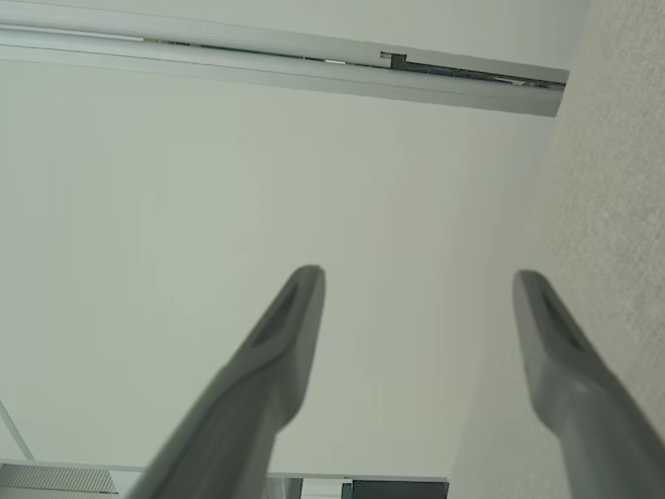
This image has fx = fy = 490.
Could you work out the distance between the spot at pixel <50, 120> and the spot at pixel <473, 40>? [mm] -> 605 mm.
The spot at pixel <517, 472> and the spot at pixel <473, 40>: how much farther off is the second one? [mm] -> 269 mm.
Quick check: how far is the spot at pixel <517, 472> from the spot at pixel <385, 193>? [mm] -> 483 mm.
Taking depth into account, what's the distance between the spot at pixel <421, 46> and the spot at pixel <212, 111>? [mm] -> 303 mm.
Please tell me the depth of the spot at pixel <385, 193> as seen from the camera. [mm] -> 747 mm.
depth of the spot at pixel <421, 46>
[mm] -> 626 mm.
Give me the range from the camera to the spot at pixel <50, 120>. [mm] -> 765 mm.
